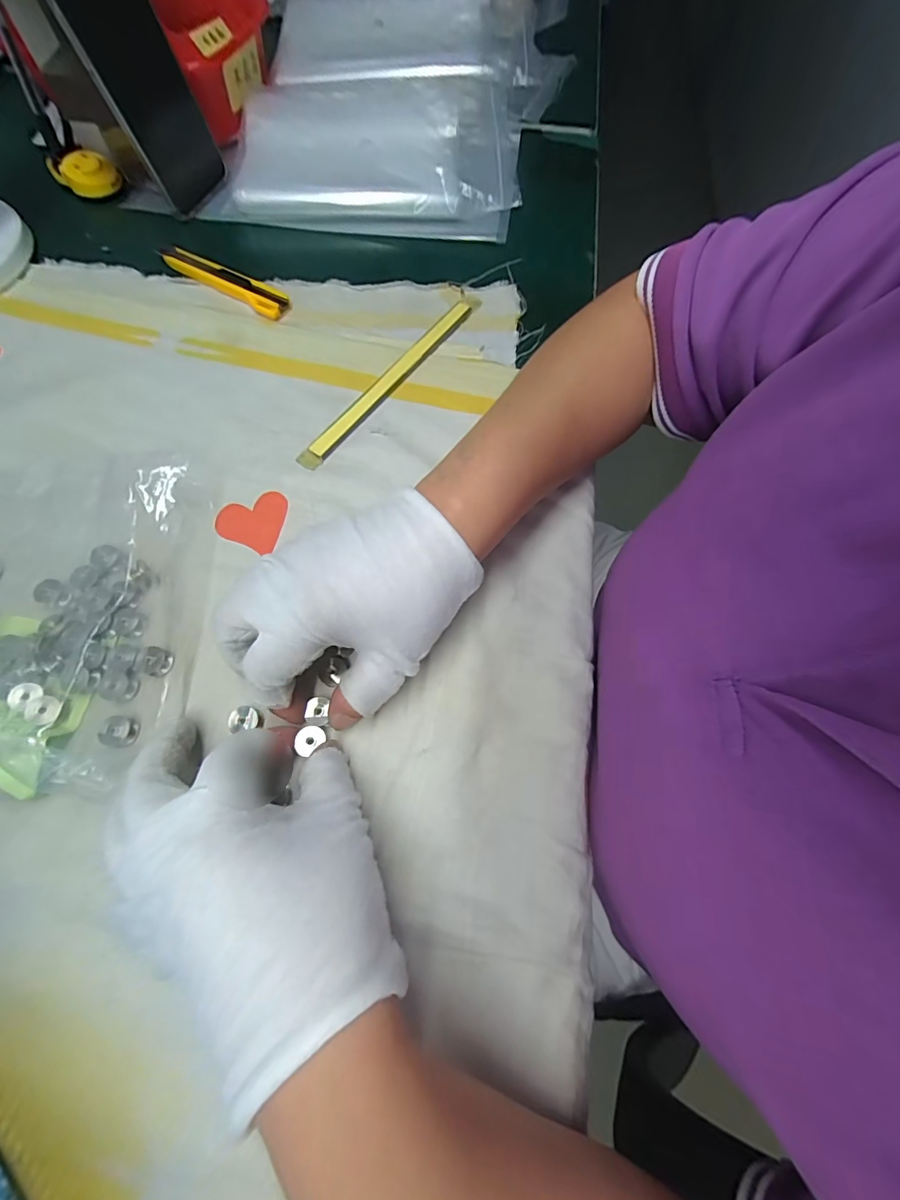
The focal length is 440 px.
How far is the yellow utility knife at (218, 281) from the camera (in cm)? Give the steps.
Opposite edges: (162, 249), (285, 312)
Actual size across the view ≈ 10.9 cm
Size in pixels = √((285 − 162)² + (312 − 249)²) = 138 px
Distance from the camera = focal length × actual size / size in pixels = 440 × 10.9 / 138 = 34.8 cm
